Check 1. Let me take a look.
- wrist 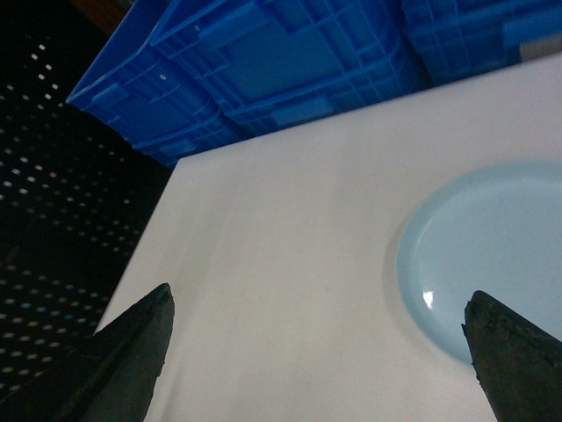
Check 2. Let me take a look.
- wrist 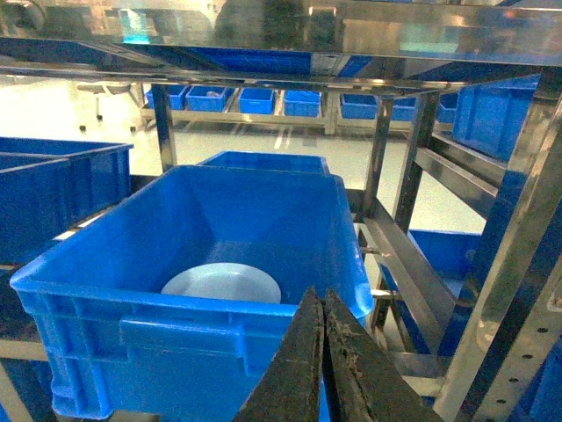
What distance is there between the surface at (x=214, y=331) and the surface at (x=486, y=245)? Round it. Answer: 31 cm
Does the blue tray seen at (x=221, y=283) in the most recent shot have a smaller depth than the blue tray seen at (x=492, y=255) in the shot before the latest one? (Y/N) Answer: N
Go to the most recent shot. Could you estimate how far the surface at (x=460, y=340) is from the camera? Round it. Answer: 45 cm
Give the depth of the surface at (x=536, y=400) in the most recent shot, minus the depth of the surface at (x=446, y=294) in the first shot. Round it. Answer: 28 cm
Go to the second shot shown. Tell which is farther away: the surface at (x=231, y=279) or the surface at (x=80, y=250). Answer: the surface at (x=231, y=279)
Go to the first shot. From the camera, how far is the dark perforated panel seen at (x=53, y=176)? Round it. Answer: 96 cm
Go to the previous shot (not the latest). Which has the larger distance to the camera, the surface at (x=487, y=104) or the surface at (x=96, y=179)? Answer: the surface at (x=96, y=179)
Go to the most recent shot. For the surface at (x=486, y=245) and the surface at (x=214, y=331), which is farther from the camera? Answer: the surface at (x=486, y=245)
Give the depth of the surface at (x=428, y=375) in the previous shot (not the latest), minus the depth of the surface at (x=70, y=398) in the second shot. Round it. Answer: -8 cm
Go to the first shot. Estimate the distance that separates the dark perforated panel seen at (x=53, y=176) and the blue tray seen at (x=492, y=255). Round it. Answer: 106 cm
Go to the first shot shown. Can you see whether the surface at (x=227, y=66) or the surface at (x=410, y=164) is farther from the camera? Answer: the surface at (x=227, y=66)
